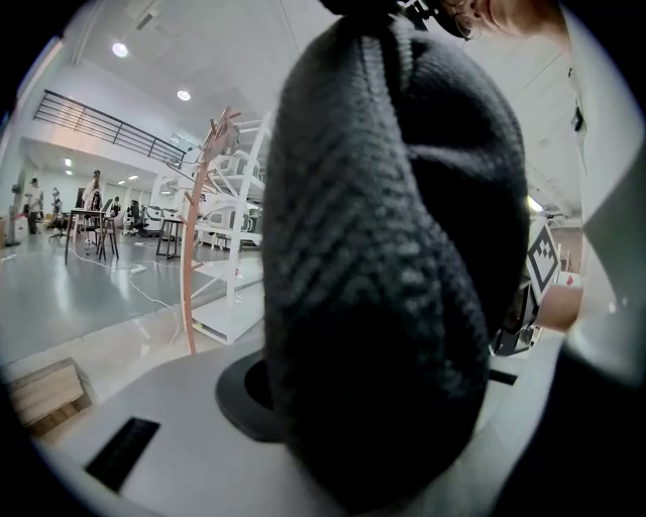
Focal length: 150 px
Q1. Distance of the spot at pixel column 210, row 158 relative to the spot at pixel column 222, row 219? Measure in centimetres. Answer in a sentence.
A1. Measured point to point, the spot at pixel column 222, row 219 and the spot at pixel column 210, row 158 are 58.6 centimetres apart.

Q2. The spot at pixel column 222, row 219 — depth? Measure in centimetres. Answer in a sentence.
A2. The depth of the spot at pixel column 222, row 219 is 104.7 centimetres.

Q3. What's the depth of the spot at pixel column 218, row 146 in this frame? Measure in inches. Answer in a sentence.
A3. Looking through the camera, the spot at pixel column 218, row 146 is about 21.1 inches away.

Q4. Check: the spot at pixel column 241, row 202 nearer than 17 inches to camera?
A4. No.

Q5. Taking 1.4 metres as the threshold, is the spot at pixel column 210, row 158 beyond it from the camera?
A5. No.

